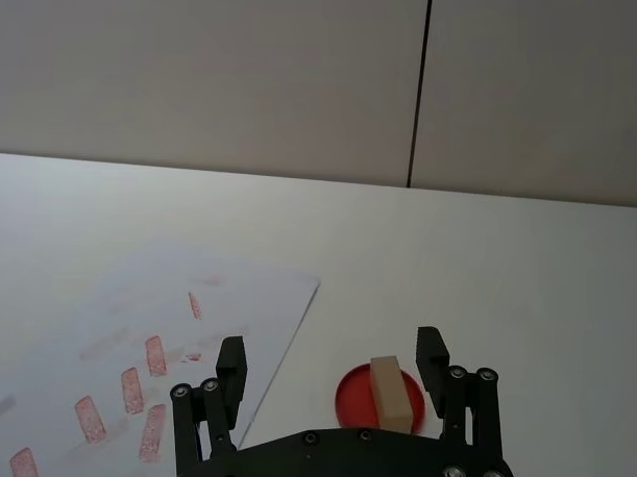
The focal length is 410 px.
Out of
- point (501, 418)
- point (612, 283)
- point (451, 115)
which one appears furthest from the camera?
point (451, 115)

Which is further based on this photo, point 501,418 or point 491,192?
point 491,192

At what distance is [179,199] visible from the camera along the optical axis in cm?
51.1

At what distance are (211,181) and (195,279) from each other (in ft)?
0.59

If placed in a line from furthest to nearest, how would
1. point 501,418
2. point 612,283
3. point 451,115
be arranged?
point 451,115 > point 612,283 > point 501,418

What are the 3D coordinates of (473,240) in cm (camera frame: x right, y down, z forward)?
(16.7, 0.2, 43.8)

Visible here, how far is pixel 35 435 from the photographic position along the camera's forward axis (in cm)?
30.1

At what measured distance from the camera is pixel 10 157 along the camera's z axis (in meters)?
0.61

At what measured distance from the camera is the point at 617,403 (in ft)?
1.02

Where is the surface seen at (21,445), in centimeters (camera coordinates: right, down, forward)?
(-21.6, 15.0, 29.7)

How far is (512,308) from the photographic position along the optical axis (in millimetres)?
374

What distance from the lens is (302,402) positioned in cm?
32.1

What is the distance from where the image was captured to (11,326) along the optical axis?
1.230ft

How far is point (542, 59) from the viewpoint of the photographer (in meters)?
0.44

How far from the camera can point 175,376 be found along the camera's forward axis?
332mm

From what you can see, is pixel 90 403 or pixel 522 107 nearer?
pixel 90 403

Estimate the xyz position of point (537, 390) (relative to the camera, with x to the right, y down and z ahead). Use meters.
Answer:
(0.173, 0.120, 0.318)

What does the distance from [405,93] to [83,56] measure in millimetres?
423

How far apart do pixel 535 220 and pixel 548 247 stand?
4.6 centimetres

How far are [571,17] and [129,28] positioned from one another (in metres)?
0.50

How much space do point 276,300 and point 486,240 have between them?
0.763ft

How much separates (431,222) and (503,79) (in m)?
0.18

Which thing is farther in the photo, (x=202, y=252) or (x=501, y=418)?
(x=202, y=252)
